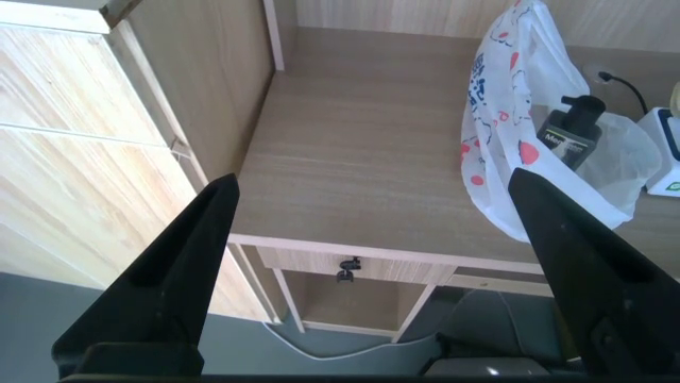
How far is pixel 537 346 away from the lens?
3.323ft

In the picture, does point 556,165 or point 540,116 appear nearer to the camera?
point 556,165

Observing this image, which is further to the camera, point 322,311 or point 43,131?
point 322,311

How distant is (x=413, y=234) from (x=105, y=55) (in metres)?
0.36

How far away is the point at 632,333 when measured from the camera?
75 mm

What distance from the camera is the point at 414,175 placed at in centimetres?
49.1

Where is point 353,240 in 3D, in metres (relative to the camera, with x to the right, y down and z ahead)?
(0.021, 0.051, 0.434)

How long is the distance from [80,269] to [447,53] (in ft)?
3.15

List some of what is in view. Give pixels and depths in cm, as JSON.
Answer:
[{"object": "bag", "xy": [531, 138], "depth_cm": 38.4}]

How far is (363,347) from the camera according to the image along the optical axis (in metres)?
1.01

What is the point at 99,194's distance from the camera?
1.618ft

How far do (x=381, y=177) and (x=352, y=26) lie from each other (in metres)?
0.35

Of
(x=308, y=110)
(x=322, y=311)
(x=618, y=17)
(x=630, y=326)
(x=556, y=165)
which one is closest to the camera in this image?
(x=630, y=326)

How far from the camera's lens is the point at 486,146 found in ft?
1.47

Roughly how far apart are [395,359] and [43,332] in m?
1.02

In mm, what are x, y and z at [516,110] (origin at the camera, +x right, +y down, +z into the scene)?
(210, -103, 407)

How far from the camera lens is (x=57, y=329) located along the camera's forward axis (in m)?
1.05

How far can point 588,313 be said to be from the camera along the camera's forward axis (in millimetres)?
89
